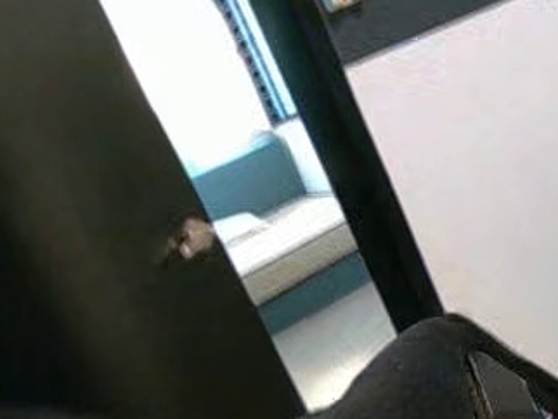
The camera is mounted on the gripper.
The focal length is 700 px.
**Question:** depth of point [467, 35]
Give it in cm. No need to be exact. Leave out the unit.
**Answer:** 113

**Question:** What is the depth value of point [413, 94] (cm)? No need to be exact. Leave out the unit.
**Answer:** 110

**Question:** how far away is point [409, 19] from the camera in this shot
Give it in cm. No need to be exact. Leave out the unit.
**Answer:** 111

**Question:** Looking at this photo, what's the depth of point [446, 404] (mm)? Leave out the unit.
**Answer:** 89

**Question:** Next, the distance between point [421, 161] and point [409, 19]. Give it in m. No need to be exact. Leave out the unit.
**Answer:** 0.22

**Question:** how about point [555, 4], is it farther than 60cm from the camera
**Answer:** yes

